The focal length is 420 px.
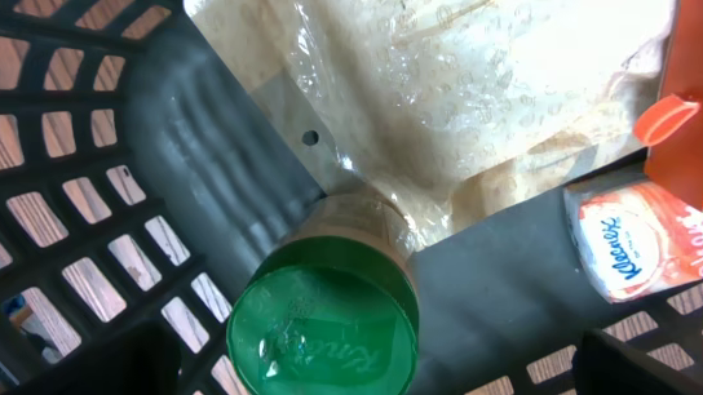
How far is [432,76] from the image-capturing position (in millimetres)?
148

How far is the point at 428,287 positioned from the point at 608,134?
11.2 centimetres

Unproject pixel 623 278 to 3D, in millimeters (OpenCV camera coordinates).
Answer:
(119, 35, 175)

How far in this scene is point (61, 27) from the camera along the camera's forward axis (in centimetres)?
14.9

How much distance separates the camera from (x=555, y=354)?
202 millimetres

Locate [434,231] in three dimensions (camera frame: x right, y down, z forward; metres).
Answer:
(0.041, 0.017, 0.202)

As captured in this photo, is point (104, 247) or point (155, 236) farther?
point (155, 236)

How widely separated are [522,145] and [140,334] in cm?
13.6

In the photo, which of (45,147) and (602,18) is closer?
(602,18)

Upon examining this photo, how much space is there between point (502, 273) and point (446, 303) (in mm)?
34

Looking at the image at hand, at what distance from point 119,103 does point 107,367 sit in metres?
0.15

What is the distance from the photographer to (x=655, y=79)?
146 mm

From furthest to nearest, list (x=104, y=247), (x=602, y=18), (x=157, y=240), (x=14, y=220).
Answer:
1. (x=157, y=240)
2. (x=104, y=247)
3. (x=14, y=220)
4. (x=602, y=18)

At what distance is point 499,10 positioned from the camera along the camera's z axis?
0.440ft

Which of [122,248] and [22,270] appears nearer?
[22,270]

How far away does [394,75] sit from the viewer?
15.2cm

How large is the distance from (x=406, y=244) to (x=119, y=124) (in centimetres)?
14.5

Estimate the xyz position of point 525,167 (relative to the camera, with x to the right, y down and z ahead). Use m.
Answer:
(0.068, -0.012, 0.160)

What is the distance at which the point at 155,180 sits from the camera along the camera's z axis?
8.45 inches

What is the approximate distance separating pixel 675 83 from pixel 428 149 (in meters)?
0.09

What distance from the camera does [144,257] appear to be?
0.19 meters

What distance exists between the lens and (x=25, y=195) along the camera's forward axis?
0.515ft

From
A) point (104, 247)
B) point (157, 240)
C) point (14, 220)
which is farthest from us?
point (157, 240)
